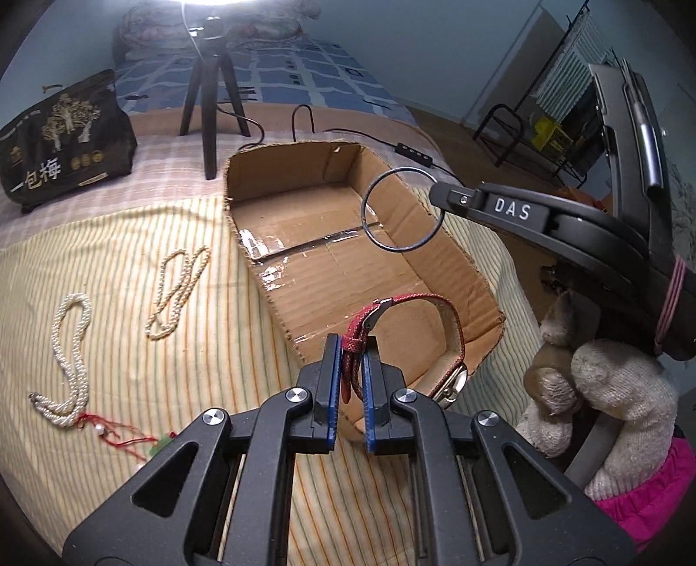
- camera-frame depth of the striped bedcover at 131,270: 19.1 cm
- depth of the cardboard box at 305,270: 24.5 cm
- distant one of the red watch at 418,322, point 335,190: point 335,190
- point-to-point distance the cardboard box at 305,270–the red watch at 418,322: 11.8 cm
